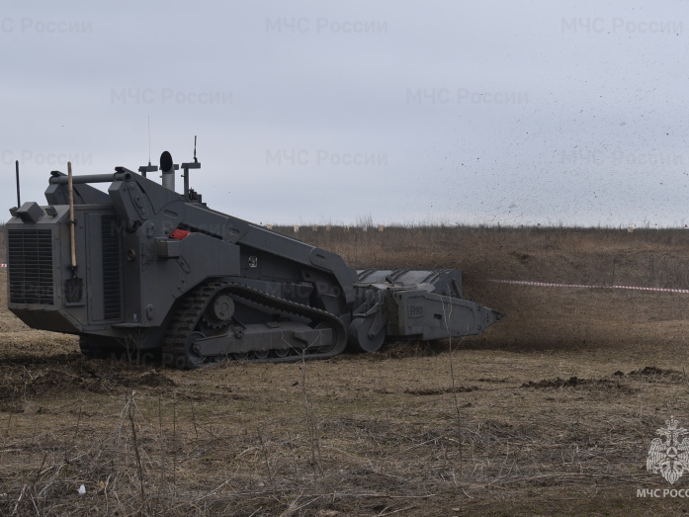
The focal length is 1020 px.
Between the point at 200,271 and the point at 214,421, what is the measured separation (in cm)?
406

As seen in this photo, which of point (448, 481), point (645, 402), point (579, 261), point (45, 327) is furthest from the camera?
point (579, 261)

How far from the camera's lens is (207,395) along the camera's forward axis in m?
10.1

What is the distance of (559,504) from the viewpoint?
5713mm

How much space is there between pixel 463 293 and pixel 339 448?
9527 millimetres

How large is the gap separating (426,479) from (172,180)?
7.52 m

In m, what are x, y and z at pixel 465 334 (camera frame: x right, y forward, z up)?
(1.78, 14.94, -1.12)

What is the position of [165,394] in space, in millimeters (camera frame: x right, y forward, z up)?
(-1787, 10164, -1363)

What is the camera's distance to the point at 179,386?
1078 centimetres

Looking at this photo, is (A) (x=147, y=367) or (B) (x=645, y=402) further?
(A) (x=147, y=367)

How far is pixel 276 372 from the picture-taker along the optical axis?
39.7ft

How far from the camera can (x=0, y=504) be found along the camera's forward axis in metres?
5.65

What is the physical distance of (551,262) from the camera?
33545 millimetres

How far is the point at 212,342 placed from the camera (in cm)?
1247

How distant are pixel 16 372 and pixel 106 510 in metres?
6.02

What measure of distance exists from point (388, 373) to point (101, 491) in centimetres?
669

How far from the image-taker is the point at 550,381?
1087 cm

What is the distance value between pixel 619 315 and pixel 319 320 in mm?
8798

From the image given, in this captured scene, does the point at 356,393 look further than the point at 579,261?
No

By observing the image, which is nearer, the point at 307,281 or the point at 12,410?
the point at 12,410

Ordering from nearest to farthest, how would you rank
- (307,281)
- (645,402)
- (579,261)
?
(645,402) → (307,281) → (579,261)

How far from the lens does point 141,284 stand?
11901mm

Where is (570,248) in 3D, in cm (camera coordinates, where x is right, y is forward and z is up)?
(827, 3703, 36)
